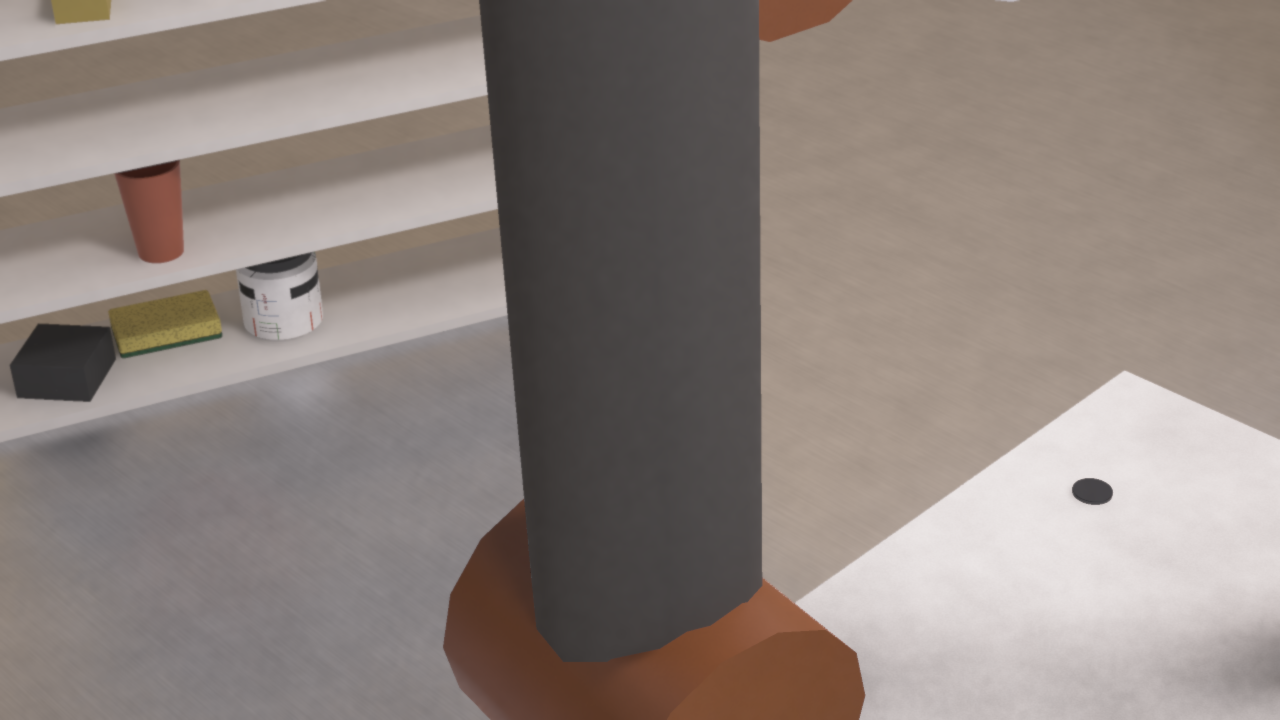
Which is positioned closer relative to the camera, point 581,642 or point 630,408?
point 630,408

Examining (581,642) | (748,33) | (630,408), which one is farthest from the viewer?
(581,642)

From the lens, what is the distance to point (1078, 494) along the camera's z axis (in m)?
0.902

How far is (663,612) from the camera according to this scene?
50.2 centimetres

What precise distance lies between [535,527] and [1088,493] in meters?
0.458

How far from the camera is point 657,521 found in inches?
19.11

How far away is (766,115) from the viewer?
2716mm

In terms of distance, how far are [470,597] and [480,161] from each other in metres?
1.763

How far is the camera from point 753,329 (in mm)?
480

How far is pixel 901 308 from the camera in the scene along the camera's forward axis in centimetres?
229.3

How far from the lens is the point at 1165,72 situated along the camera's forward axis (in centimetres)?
281.0

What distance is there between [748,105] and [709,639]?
142 mm

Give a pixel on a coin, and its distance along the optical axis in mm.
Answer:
[1092,491], 904 mm

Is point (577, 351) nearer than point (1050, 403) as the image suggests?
Yes

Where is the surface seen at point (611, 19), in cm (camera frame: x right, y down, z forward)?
(-0.6, -7.0, 41.1)

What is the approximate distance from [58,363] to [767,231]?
857 millimetres

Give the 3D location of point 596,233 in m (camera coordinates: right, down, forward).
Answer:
(-0.010, -0.028, 0.441)

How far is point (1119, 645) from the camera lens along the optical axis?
82.0 cm
